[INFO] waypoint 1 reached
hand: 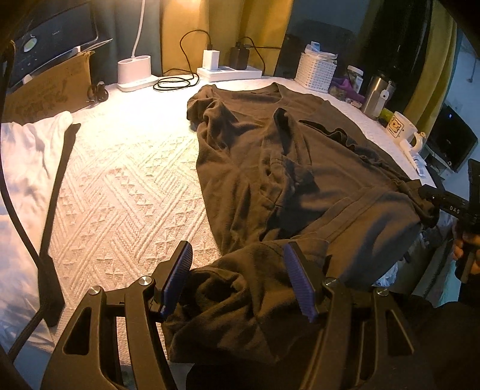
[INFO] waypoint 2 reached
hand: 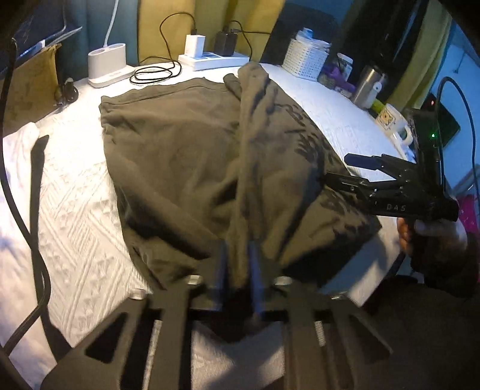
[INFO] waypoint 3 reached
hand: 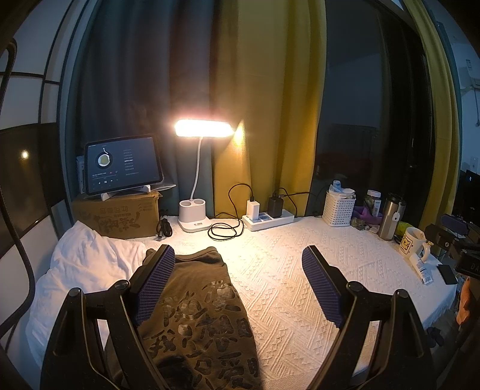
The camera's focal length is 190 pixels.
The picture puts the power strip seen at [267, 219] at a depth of 63.0 centimetres.
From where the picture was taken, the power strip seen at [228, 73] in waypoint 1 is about 41.1 centimetres away.
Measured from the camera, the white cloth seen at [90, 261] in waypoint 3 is 28.9 centimetres away.
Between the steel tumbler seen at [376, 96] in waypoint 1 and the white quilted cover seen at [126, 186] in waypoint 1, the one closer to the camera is the white quilted cover.
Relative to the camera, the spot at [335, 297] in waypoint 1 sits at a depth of 6.2 centimetres.
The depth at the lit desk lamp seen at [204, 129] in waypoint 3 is 47.0 centimetres.
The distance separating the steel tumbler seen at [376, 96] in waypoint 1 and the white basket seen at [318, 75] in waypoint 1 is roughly 20.1 centimetres.
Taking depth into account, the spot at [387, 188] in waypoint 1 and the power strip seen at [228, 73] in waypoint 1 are 45.4 centimetres apart.
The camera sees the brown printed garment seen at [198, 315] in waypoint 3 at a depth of 25.1 centimetres.
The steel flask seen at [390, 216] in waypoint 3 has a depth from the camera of 48.1 centimetres.
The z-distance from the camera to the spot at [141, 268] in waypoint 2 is 11.7 centimetres.
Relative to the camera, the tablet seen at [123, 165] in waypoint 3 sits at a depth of 45.9 centimetres.
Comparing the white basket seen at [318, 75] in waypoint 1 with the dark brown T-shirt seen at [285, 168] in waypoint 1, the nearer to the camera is the dark brown T-shirt.
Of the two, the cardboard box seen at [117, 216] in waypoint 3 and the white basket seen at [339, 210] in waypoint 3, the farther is the white basket.
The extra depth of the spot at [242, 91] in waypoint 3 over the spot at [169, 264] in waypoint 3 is 35.0 centimetres.
